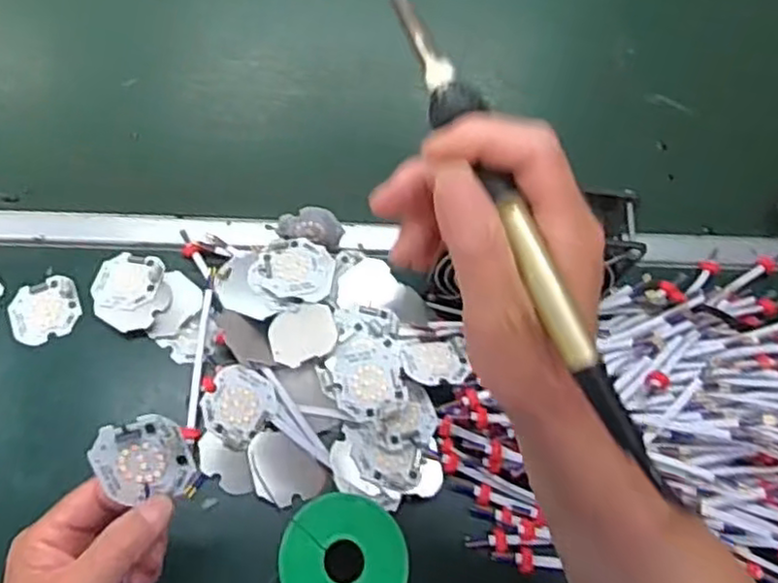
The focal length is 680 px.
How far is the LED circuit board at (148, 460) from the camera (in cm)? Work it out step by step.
Edges: (93, 473), (190, 446)
Real size ≈ 5.0 cm
Size in pixels = sqrt((190 - 93)^2 + (473 - 446)^2) = 101 px
Distance = focal length * real size / size in pixels = 680 * 5.0 / 101 = 33.7 cm
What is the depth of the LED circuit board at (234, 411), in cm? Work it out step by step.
Edges: (259, 373), (217, 435)
Real size ≈ 5.0 cm
Size in pixels = sqrt((259 - 217)^2 + (435 - 373)^2) = 75 px
Distance = focal length * real size / size in pixels = 680 * 5.0 / 75 = 45.3 cm
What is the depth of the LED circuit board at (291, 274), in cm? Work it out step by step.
Edges: (248, 270), (335, 270)
Real size ≈ 6.4 cm
Size in pixels = 335 - 248 = 87 px
Distance = focal length * real size / size in pixels = 680 * 6.4 / 87 = 50.0 cm
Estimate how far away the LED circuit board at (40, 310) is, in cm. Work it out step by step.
Edges: (9, 324), (79, 298)
Real size ≈ 5.4 cm
Size in pixels = sqrt((79 - 9)^2 + (324 - 298)^2) = 75 px
Distance = focal length * real size / size in pixels = 680 * 5.4 / 75 = 49.0 cm
